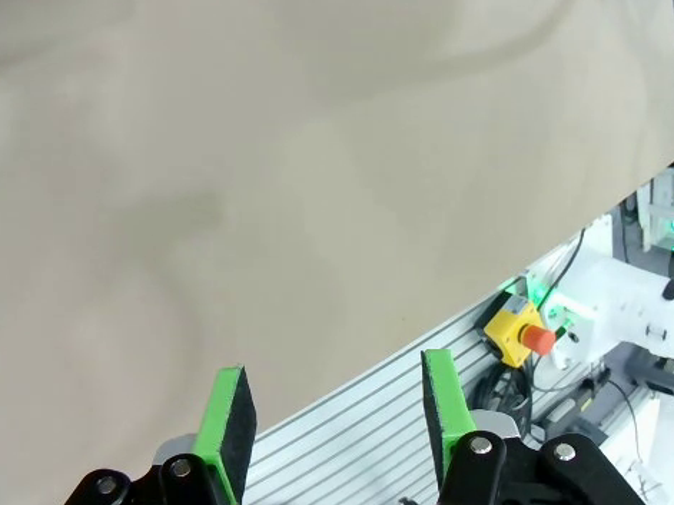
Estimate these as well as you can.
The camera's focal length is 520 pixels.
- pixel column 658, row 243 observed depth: 97.9 inches
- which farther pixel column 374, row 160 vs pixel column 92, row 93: pixel column 374, row 160
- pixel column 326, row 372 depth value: 17.3 inches
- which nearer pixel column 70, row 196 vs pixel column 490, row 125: pixel column 70, row 196
